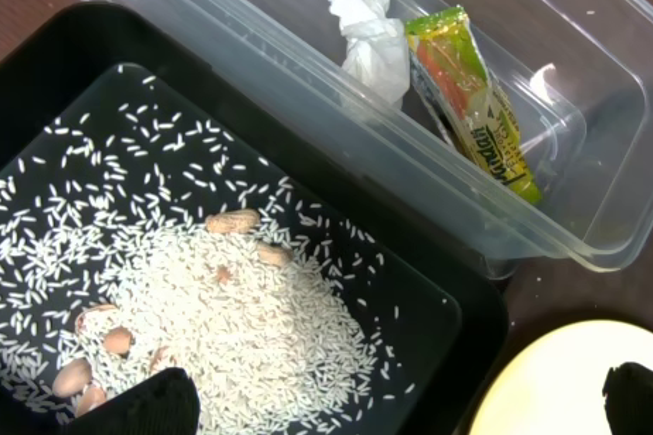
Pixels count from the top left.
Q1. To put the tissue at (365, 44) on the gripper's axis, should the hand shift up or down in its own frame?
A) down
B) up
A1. B

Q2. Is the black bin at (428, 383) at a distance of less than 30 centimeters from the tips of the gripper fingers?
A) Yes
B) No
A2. A

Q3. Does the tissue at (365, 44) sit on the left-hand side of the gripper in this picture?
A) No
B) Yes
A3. B

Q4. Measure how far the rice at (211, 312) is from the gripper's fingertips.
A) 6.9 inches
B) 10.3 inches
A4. A

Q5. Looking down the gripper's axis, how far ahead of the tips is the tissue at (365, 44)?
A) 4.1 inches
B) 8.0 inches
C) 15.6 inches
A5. B

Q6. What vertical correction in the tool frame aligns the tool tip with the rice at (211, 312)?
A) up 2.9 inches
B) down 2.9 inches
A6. B

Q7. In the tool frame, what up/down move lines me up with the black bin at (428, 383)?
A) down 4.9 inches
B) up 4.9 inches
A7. A

